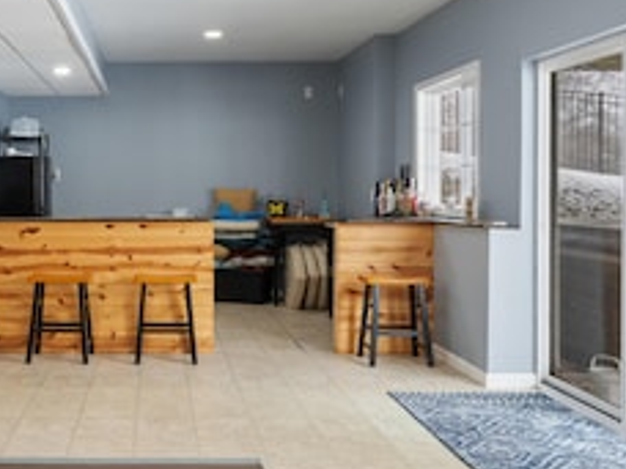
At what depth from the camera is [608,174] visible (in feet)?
15.2

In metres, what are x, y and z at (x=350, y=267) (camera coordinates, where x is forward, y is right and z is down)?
(6.18, 0.23, 0.23)

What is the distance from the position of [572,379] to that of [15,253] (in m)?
3.72

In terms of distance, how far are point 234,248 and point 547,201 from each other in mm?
4178

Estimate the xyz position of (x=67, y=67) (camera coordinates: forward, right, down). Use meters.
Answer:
(6.98, -2.21, -1.51)

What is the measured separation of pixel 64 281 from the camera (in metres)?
5.72

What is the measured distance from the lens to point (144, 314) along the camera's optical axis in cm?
588

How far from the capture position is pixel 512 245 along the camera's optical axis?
5.37 m

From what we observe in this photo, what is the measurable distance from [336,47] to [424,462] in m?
5.49

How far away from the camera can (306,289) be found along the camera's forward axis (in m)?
8.48

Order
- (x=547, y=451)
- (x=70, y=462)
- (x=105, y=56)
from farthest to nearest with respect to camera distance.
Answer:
(x=105, y=56) > (x=547, y=451) > (x=70, y=462)

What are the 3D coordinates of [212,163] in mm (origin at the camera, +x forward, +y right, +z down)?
(9271, -1185, -826)

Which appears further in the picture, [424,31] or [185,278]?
[424,31]

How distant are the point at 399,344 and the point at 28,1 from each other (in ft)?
12.0

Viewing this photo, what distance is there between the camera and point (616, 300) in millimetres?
4610

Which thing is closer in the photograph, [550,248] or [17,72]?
[550,248]

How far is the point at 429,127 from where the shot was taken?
7.34 meters

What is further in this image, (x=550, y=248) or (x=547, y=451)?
(x=550, y=248)

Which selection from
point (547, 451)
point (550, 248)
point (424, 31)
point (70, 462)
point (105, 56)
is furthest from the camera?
point (105, 56)

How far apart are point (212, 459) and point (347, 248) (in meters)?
2.76

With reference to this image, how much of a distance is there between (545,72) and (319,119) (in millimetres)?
4353

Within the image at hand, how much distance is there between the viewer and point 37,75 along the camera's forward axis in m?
7.41

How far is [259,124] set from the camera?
30.6ft
